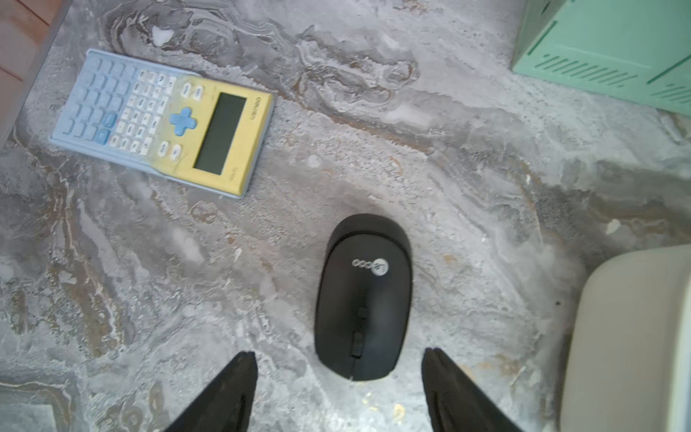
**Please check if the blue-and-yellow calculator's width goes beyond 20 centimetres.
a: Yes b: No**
b

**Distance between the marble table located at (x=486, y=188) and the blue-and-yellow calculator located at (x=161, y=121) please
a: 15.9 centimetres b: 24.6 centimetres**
b

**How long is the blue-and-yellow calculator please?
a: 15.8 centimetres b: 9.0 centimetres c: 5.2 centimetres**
a

